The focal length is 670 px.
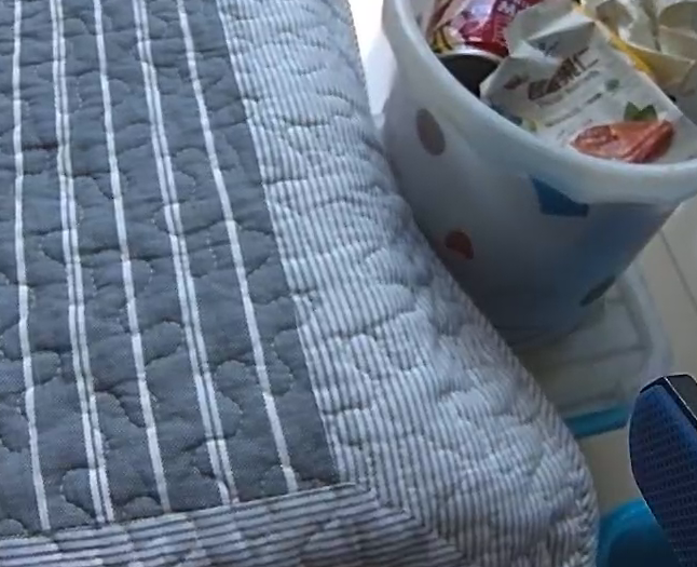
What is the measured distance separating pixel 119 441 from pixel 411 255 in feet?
0.464

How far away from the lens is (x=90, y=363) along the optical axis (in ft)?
0.878

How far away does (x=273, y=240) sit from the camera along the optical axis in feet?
0.977

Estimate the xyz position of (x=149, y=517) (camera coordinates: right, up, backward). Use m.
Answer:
(-0.065, -0.081, -0.246)

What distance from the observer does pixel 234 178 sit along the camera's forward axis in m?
0.309

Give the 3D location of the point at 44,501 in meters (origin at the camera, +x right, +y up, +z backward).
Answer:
(-0.101, -0.078, -0.243)

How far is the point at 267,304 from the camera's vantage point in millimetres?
284

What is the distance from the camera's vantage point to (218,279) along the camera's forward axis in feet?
0.942

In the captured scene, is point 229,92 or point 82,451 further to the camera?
point 229,92

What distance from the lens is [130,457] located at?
253 mm

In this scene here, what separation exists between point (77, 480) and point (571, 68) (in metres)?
0.266

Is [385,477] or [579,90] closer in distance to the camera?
[385,477]

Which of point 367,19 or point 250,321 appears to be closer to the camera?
point 250,321

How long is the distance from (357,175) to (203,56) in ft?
0.318

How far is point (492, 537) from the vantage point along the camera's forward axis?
0.271 metres

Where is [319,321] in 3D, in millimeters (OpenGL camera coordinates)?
(-10, -14, -283)

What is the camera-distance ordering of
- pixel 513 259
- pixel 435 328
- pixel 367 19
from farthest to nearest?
1. pixel 367 19
2. pixel 513 259
3. pixel 435 328

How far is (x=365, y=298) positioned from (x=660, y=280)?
41.2 centimetres

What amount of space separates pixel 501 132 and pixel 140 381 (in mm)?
162

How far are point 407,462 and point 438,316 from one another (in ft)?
0.227

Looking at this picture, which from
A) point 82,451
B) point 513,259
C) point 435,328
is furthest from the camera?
point 513,259

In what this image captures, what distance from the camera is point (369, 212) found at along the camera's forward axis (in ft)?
1.038

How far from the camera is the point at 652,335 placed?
0.456 m
